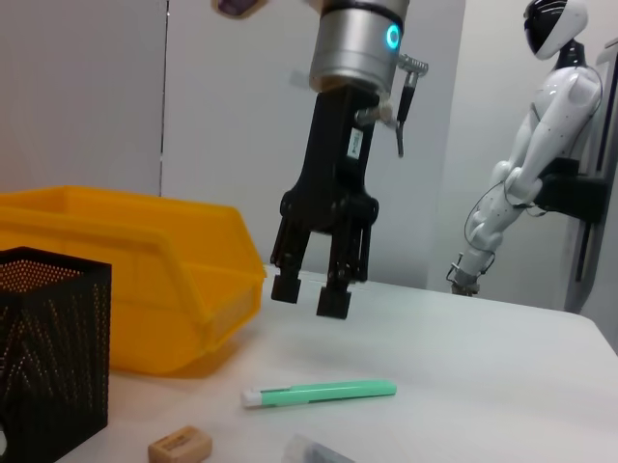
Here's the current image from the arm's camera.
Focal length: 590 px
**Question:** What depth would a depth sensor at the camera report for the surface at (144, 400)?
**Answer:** 425mm.

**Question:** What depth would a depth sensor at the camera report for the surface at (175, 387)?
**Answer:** 449mm.

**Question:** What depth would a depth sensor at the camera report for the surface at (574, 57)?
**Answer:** 1883mm.

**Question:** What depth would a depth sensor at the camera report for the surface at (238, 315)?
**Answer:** 502mm.

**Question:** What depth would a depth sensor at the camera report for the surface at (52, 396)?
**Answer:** 334mm.

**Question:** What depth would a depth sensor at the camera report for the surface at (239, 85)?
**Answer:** 827mm.

